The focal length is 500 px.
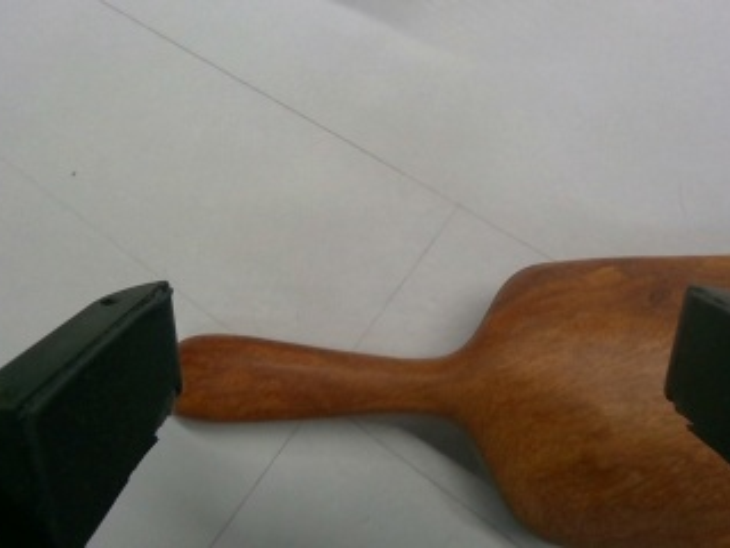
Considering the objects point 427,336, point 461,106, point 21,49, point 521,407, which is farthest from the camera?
point 21,49

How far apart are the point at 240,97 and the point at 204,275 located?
0.284ft

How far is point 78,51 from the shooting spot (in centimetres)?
24.4

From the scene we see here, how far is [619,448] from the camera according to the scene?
127 mm

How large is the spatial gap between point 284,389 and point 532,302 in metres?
0.082

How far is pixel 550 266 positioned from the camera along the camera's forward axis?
15.7 cm

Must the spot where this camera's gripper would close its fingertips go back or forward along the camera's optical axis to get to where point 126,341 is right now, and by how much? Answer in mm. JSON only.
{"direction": "back", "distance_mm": 37}

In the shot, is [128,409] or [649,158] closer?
[128,409]

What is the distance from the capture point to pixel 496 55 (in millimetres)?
225

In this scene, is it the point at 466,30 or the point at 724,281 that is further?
the point at 466,30

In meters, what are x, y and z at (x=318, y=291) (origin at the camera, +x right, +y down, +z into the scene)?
(-0.018, 0.007, 0.193)

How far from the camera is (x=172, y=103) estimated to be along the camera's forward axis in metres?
0.229

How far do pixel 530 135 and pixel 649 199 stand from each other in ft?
0.177

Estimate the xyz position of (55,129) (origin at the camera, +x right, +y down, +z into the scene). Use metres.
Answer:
(-0.142, -0.067, 0.229)

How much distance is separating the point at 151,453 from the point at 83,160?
5.20 inches

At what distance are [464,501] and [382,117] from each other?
15.6 centimetres

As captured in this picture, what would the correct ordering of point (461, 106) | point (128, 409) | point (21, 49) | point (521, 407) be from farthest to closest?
1. point (21, 49)
2. point (461, 106)
3. point (521, 407)
4. point (128, 409)

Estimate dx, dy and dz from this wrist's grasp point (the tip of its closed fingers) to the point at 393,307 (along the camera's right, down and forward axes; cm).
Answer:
(0.0, 0.6, 7.7)

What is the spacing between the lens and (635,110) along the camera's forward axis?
0.210 metres

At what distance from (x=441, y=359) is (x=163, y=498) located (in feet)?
0.355

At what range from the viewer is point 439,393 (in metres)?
0.148

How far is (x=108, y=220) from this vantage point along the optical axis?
21.1 centimetres

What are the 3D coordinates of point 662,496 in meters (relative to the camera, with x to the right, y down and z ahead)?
(0.076, 0.056, 0.123)

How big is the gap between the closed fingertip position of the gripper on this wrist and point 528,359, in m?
0.049

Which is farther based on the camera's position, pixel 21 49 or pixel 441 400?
pixel 21 49

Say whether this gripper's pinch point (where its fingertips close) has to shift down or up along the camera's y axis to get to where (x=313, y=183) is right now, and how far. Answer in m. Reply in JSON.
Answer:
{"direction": "up", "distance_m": 0.044}

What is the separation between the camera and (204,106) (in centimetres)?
22.7
